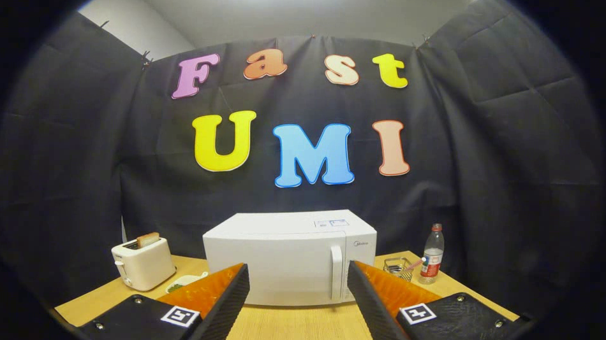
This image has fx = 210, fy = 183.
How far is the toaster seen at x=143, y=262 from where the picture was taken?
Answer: Around 427 millimetres.
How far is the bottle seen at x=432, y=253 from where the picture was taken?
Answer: Around 447 millimetres.
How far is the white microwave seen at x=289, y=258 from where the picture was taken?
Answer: Around 416 millimetres.
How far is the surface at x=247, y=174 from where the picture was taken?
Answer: Around 879 millimetres.
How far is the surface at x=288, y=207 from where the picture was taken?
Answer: Around 868 millimetres.
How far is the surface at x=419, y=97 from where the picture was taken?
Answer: Around 926 millimetres.
